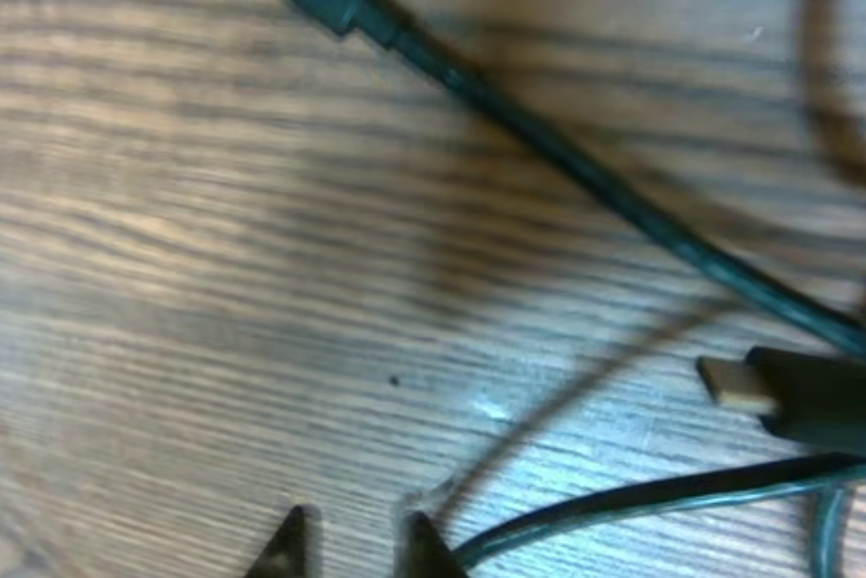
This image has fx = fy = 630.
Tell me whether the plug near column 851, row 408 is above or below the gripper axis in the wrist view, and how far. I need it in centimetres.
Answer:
up by 2.6
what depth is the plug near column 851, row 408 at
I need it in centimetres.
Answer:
8.0
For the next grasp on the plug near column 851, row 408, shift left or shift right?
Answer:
right
